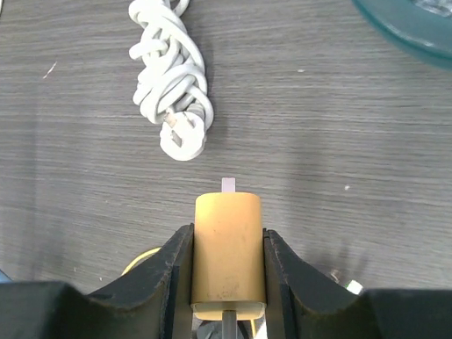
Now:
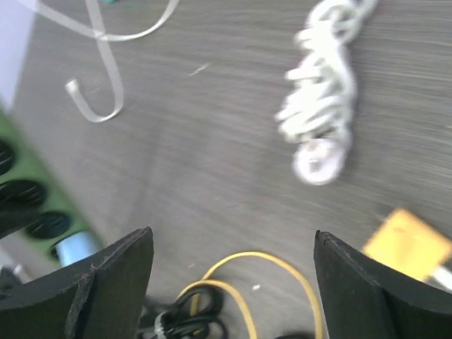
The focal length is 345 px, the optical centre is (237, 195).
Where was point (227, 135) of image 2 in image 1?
[98, 133]
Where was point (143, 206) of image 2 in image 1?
[34, 232]
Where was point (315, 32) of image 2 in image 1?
[141, 2]
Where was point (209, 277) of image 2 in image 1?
hidden
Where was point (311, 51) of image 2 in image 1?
[145, 24]
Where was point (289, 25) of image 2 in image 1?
[127, 2]
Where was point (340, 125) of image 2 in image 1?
[198, 93]
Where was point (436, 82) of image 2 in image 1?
[275, 30]
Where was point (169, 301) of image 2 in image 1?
hidden
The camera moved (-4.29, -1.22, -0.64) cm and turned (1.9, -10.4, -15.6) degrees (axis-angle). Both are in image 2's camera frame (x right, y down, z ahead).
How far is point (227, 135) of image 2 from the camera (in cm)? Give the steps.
In image 1: (98, 133)
Lens distortion: small
Without the rotation = (98, 133) rotated by (-1.9, 10.4, 15.6) degrees = (185, 122)
Shift in x = 185 - 227 = -42 px
Pixels from centre = 185 - 237 = -52 px
Depth = (focal length * move right - pixels from centre * move ahead) / shift = (345 * (-4.29) - (-52) * (-0.64)) / (-42) = (-1480.05 - 33.28) / (-42) = -1513.33 / (-42) = 36.0 cm
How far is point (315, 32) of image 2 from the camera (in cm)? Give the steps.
In image 1: (141, 2)
Lens distortion: small
Without the rotation = (141, 2) rotated by (-1.9, 10.4, 15.6) degrees = (257, 11)
Shift in x = 257 - 315 = -58 px
Pixels from centre = 257 - 237 = 20 px
Depth = (focal length * move right - pixels from centre * move ahead) / shift = (345 * (-4.29) - 20 * (-0.64)) / (-58) = (-1480.05 - (-12.8)) / (-58) = -1467.25 / (-58) = 25.3 cm
